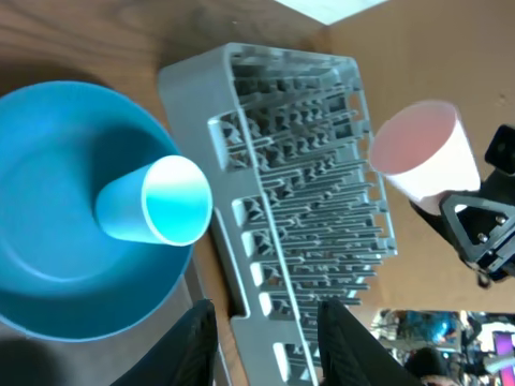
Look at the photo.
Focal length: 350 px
For the fingers to line up with the pink cup, the hand should shift 117 millimetres to the right.
The fingertips would draw even with the pink cup after a forward move of 184 millimetres.
